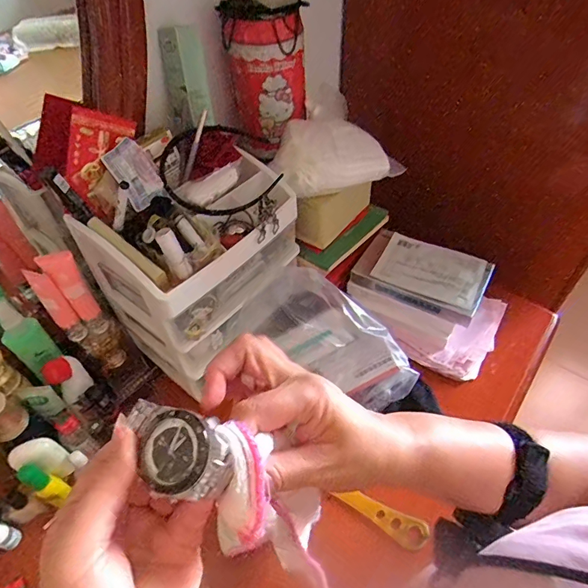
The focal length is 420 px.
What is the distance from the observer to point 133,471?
0.628 feet

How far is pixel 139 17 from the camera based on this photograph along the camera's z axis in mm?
452

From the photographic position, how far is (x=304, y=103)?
24.01 inches

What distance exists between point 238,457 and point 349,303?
33.8cm

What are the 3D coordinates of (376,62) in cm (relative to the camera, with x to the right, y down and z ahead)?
(9.4, -26.5, 47.5)

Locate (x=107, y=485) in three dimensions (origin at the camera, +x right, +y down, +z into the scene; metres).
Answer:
(-0.082, 0.085, 0.184)

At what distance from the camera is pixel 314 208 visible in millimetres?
605

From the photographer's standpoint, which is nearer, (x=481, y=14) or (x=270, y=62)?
(x=481, y=14)

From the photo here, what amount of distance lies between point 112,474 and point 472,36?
0.374m

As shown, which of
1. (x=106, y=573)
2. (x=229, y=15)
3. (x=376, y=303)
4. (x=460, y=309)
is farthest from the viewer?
(x=376, y=303)

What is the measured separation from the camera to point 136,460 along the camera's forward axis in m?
0.194

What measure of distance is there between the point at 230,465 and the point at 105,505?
5.5cm

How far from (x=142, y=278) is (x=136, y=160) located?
144 millimetres

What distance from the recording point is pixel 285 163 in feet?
1.866

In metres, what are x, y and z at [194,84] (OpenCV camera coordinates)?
(-0.127, -0.268, 0.531)

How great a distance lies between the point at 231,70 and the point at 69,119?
23.9 centimetres

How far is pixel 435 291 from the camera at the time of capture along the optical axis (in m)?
0.632

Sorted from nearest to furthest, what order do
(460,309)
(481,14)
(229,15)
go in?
(481,14) < (229,15) < (460,309)

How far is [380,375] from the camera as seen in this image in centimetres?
56.9

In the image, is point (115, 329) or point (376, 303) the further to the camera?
point (376, 303)

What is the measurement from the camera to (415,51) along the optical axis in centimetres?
40.8

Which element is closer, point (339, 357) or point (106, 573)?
point (106, 573)

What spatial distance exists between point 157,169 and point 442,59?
325 millimetres
